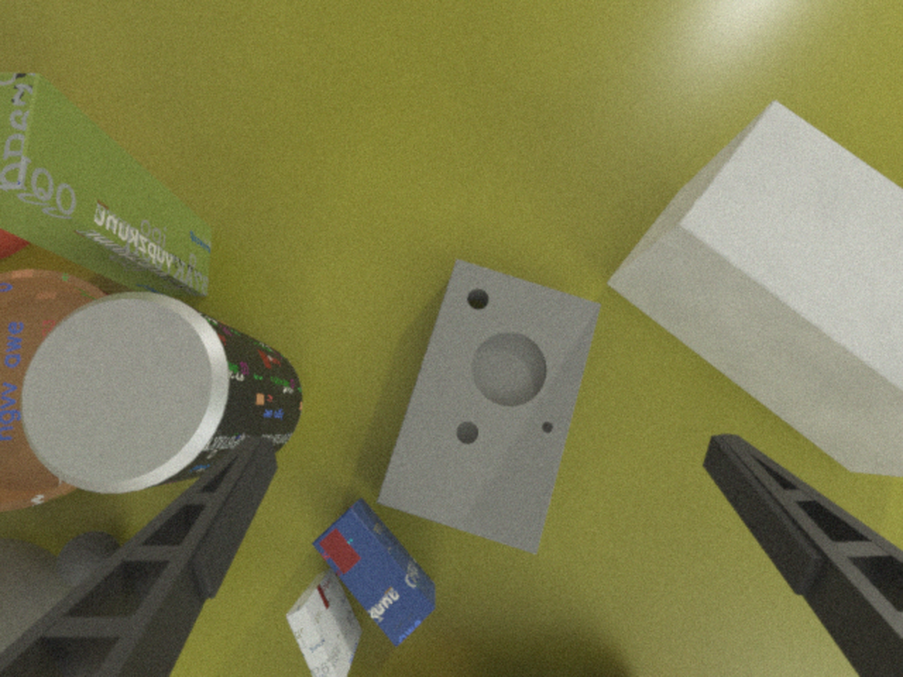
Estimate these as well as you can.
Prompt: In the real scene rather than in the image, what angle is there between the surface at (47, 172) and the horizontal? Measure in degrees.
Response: Approximately 90°.

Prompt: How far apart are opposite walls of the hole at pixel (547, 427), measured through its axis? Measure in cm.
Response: Approximately 0.6 centimetres.

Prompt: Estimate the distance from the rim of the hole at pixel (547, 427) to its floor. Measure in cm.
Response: Approximately 0.4 centimetres.

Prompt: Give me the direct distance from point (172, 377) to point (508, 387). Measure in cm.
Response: Approximately 16.5 centimetres.

